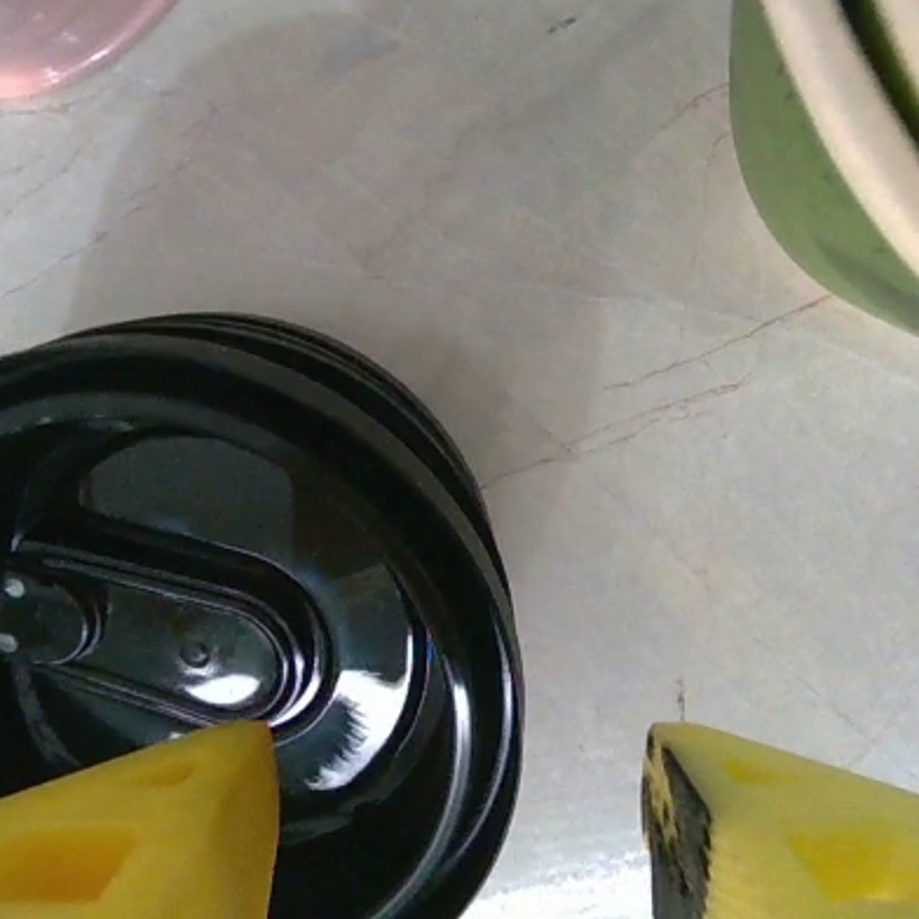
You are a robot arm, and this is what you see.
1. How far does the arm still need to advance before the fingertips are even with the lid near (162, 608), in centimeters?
roughly 3.3 cm
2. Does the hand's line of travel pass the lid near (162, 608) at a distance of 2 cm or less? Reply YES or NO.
NO
